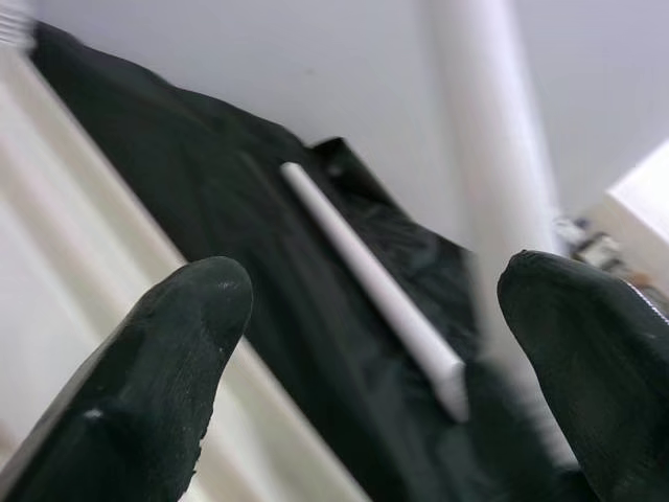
Q1. Okay, how far behind point (600, 355) does point (223, 266) sit?
A1. 2.2 cm

Q2. For this image, determine the depth of point (117, 198).
a: 98.3 cm
b: 52.2 cm
c: 27.7 cm
A2. c

Q3. Quick one: depth of point (141, 271)?
a: 43.4 cm
b: 122.1 cm
c: 72.8 cm
d: 25.8 cm
A3. d

